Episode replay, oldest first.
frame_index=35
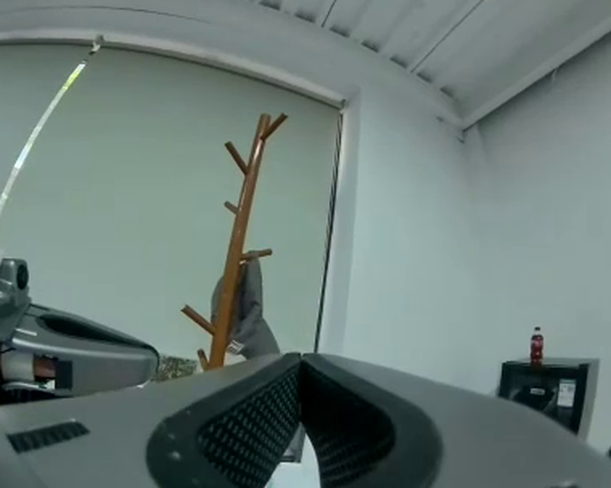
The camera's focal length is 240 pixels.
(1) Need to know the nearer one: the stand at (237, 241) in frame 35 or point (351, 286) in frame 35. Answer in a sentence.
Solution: Depth-wise, of the stand at (237, 241) in frame 35 and point (351, 286) in frame 35, the nearer is the stand at (237, 241) in frame 35.
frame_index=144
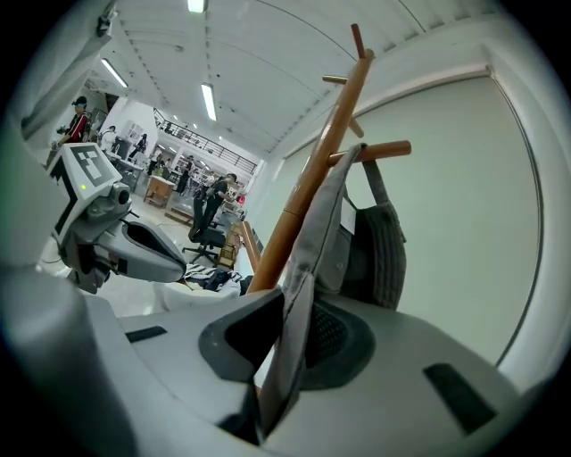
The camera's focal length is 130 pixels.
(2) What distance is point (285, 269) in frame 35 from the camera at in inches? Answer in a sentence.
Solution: The distance between the camera and point (285, 269) in frame 35 comes out to 46.9 in.
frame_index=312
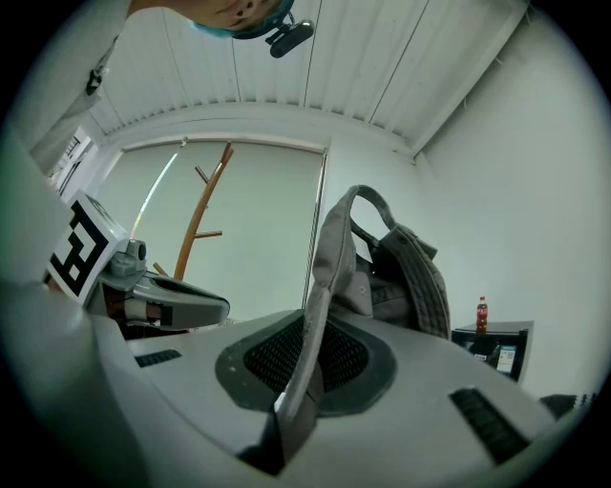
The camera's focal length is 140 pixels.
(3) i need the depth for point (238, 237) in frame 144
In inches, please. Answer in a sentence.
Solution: From where the picture was taken, point (238, 237) in frame 144 is about 124.6 in away.
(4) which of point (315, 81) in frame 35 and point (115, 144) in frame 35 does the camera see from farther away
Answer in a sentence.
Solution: Between point (315, 81) in frame 35 and point (115, 144) in frame 35, the object deeper in the scene is point (315, 81) in frame 35.
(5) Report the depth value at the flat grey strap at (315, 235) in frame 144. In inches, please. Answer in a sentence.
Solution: The flat grey strap at (315, 235) in frame 144 has a depth from the camera of 4.1 in.
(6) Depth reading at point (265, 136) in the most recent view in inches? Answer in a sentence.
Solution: The range from the camera to point (265, 136) in the most recent view is 51.3 in.
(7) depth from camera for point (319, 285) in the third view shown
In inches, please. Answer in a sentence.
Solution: The depth of point (319, 285) in the third view shown is 3.8 in.
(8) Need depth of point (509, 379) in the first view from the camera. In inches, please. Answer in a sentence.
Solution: Point (509, 379) in the first view sits 32.3 in from the camera.
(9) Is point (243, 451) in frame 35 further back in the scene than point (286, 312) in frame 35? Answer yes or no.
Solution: No
